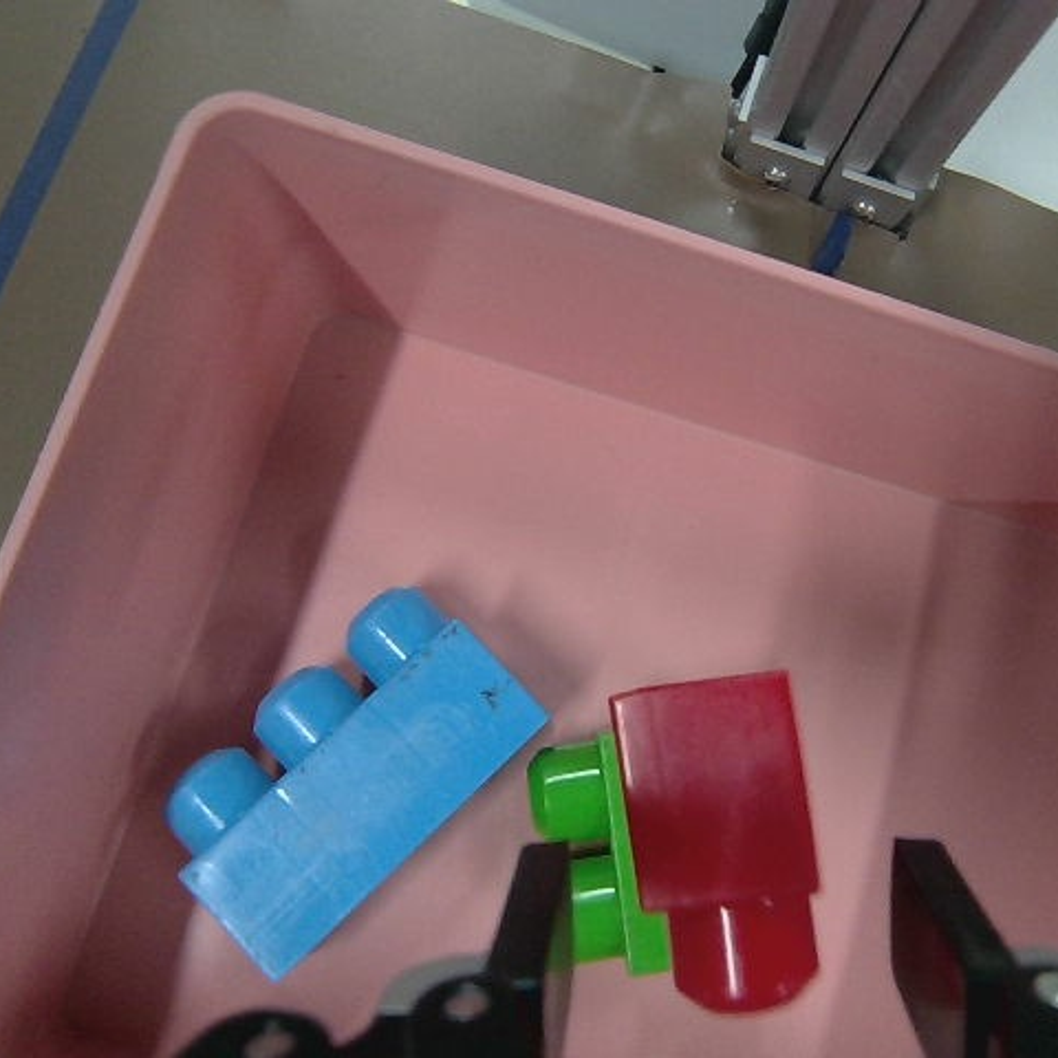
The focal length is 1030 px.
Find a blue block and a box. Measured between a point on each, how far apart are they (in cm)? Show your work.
Blue block: at (289, 849), depth: about 26.4 cm
Box: at (1050, 585), depth: about 33.6 cm
Difference in the image plane: about 23.3 cm
Depth difference = 33.6 - 26.4 = 7.2 cm
Straight-line distance = sqrt(difference in the image plane^2 + depth difference^2) = sqrt(23.3^2 + 7.2^2) = 24.4 cm
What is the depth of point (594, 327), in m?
0.284
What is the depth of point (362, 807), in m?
0.267
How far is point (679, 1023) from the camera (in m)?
0.301
